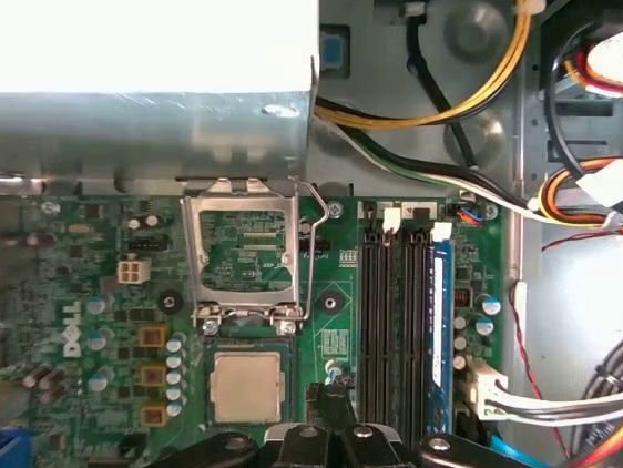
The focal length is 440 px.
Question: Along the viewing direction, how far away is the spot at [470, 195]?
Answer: About 20.7 cm.

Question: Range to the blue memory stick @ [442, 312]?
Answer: I'd estimate 18.2 cm.

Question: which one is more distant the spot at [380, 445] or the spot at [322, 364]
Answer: The spot at [322, 364].

